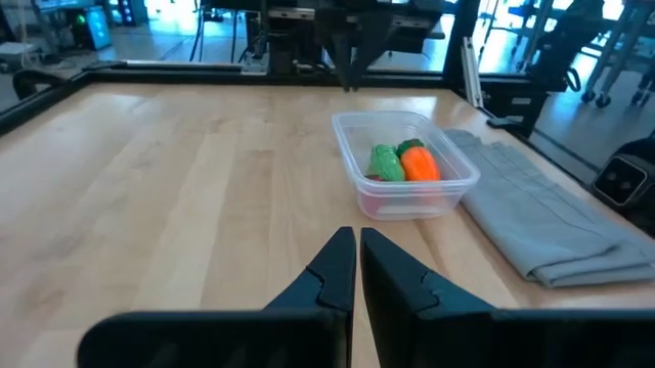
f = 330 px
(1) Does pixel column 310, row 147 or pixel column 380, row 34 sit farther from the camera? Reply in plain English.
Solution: I think pixel column 310, row 147.
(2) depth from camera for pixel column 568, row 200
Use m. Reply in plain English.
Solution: Roughly 0.35 m.
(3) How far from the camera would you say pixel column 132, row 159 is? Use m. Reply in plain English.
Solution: About 0.40 m.
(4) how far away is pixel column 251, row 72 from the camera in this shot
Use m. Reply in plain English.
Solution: It's roughly 0.67 m from the lens.
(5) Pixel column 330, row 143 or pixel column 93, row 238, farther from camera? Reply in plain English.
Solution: Pixel column 330, row 143 is the farther one.
